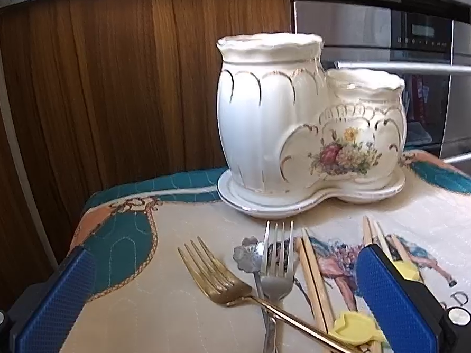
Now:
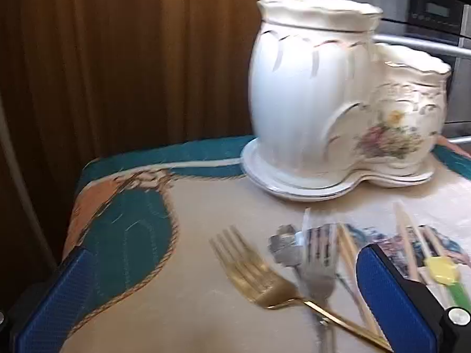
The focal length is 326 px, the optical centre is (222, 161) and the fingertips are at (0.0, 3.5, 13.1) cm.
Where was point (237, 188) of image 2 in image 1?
[215, 210]
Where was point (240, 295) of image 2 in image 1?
[202, 294]
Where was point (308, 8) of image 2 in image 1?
[251, 46]
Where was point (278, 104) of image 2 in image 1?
[236, 132]
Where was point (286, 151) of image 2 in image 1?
[248, 173]
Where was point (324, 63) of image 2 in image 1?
[267, 92]
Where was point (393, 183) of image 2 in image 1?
[360, 198]
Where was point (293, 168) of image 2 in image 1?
[257, 188]
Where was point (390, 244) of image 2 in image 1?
[352, 252]
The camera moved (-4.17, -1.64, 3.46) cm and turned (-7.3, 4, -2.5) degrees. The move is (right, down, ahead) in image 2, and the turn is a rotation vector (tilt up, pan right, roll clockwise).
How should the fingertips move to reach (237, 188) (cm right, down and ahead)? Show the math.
In image 1: (215, 210)
Lens distortion: small
Without the rotation = (215, 210) rotated by (7.3, -4, 2.5) degrees = (191, 167)
Parallax in x = 191 - 237 = -46 px
Pixels from centre = 191 - 222 = -31 px
Depth = (focal length × move right - pixels from centre × move ahead) / parallax = (326 × (-4.17) - (-31) × 3.46) / (-46) = (-1359.42 - (-107.26)) / (-46) = -1252.16 / (-46) = 27.2 cm
Right of the camera = (x - centre x) × depth / focal length = (237 - 222) × 27.2 / 326 = 1.3 cm
Down from the camera = (y - centre y) × depth / focal length = (188 - 161) × 27.2 / 326 = 2.3 cm
From the fingertips = (right, down, depth) - fingertips = (1.3, 2.3, 27.2) - (0.0, 3.5, 13.1) = (1.3, -1.2, 14.1) cm
Is that point where the fingertips would close? no
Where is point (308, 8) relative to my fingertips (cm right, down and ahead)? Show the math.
In image 1: (251, 46)
Lens distortion: too large to triangulate
Depth by eye ≈ 17.2 cm
Right of the camera ≈ 5.1 cm
Down from the camera ≈ -9.0 cm
From the fingertips = (right, down, depth) - fingertips = (5.1, -9.0, 17.2) - (0.0, 3.5, 13.1) = (5.1, -12.5, 4.1) cm
Is that point where the fingertips would close? no
